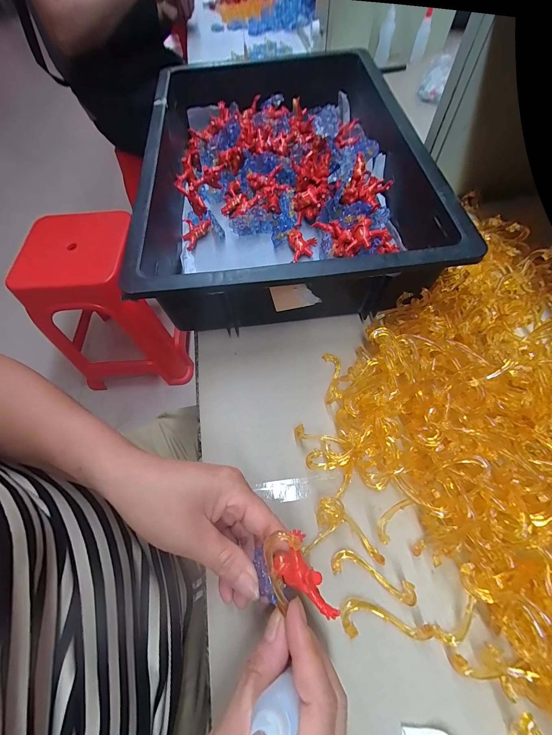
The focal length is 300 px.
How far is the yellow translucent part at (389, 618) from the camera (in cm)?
20.6
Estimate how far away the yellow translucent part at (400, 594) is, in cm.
21.7
